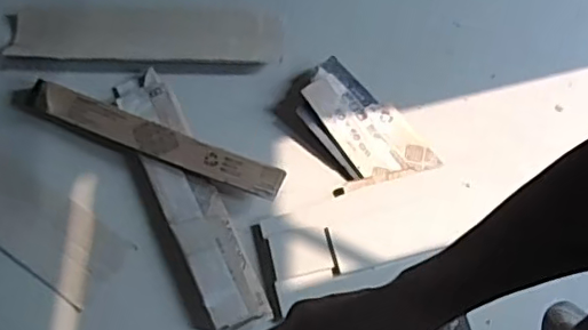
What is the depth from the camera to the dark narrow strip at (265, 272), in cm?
135.6
